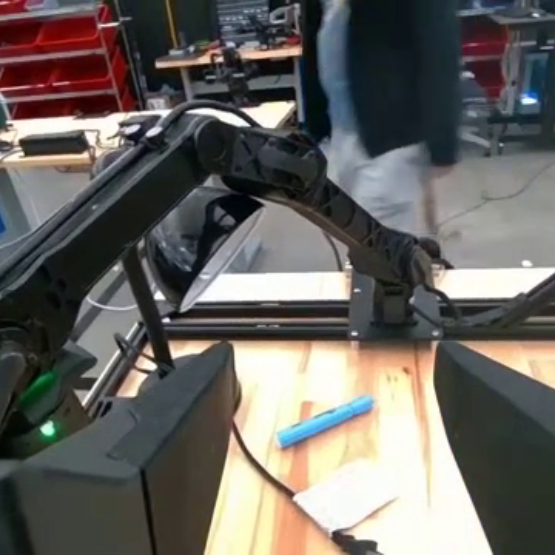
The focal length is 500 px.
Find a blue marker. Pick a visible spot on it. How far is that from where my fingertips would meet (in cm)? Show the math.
Where the fingertips would meet: at (340, 369), depth ≈ 11.0 cm
Blue marker: at (332, 417), depth ≈ 56.3 cm
Ahead = object depth - fingertip depth = 56.3 - 11.0 = 45.3 cm
Right of the fingertips ≈ 3.3 cm
Down from the fingertips ≈ 13.3 cm
Distance = √(ahead² + right² + down²) = √(45.3² + 3.3² + 13.3²) = 47.3 cm
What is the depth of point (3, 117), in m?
2.571
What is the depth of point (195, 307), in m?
0.777
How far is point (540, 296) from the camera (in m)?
0.625
